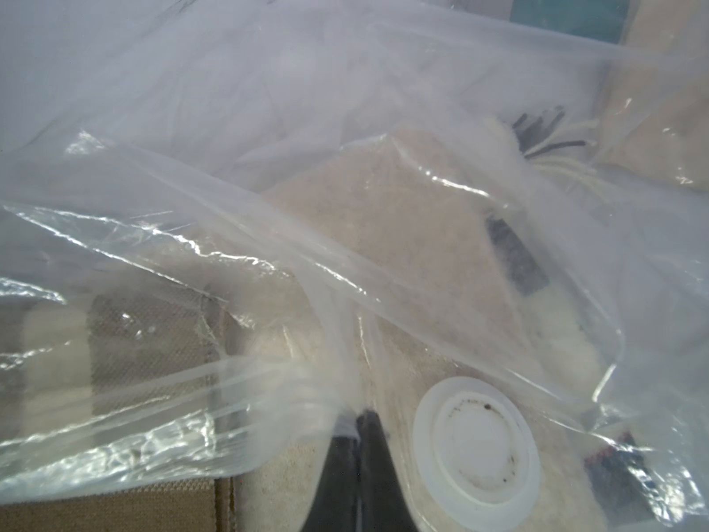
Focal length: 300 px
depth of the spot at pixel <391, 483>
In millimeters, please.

68 mm

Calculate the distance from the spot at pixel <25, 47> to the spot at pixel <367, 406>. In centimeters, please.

42.2 cm

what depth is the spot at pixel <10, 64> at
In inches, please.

10.8 in

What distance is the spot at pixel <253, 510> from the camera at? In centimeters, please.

17.3 cm

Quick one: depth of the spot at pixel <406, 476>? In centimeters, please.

17.6 cm

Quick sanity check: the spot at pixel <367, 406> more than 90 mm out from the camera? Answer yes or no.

Yes

